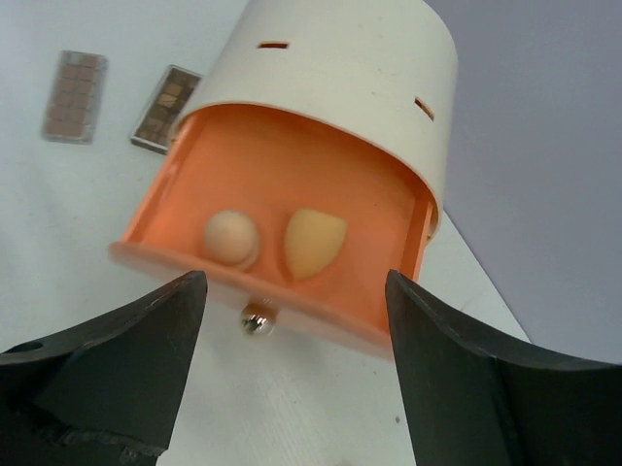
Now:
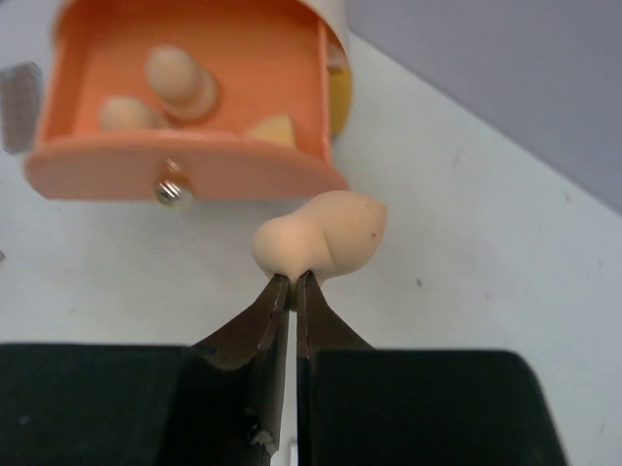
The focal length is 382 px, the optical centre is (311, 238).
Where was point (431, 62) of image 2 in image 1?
[469, 217]
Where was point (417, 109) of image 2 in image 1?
[442, 250]
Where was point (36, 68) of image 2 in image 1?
[104, 63]
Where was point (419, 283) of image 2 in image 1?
[397, 421]
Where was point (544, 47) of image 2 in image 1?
[572, 261]
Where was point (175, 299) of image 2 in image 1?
hidden
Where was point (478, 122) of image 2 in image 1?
[488, 283]
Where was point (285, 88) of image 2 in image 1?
[373, 237]
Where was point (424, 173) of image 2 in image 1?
hidden
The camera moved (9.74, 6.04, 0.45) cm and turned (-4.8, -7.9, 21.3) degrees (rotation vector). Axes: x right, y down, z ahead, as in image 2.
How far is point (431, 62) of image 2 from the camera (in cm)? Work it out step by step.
Match in image 1: (469, 217)
Lens distortion: small
Without the rotation = (469, 217) rotated by (4.8, 7.9, -21.3) degrees = (510, 112)
Shift in x = 510 - 431 = 79 px
Pixels from centre = 510 - 311 = 199 px
Depth = (focal length * move right - pixels from centre * move ahead) / shift = (382 * 9.74 - 199 * 0.45) / 79 = (3720.68 - 89.55) / 79 = 3631.13 / 79 = 46.0 cm
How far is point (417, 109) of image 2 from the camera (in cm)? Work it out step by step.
Match in image 1: (442, 250)
Lens distortion: small
Without the rotation = (442, 250) rotated by (4.8, 7.9, -21.3) degrees = (493, 157)
Shift in x = 493 - 417 = 76 px
Pixels from centre = 493 - 311 = 182 px
Depth = (focal length * move right - pixels from centre * move ahead) / shift = (382 * 9.74 - 182 * 0.45) / 76 = (3720.68 - 81.9) / 76 = 3638.78 / 76 = 47.9 cm
